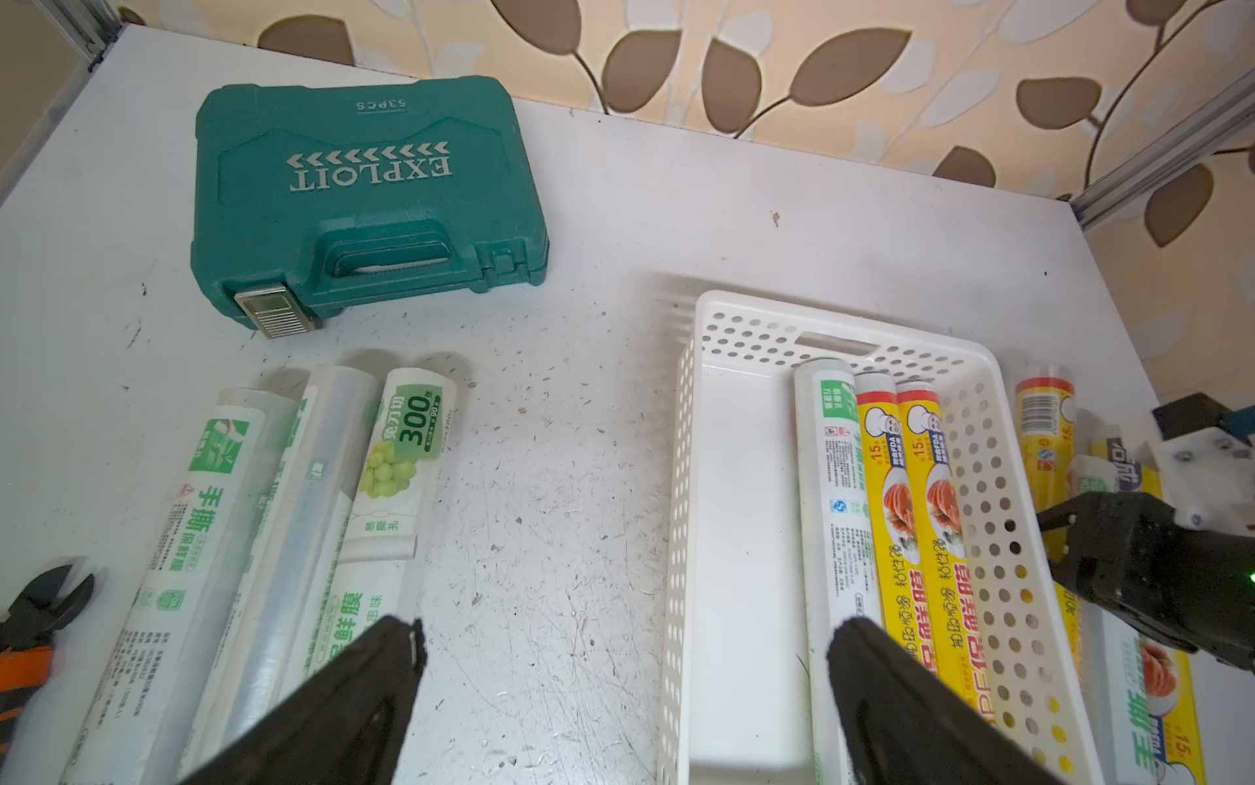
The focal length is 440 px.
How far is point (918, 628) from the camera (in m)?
0.312
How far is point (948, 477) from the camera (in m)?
0.357
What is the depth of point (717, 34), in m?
0.446
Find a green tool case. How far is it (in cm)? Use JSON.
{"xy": [368, 191], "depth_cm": 33.6}
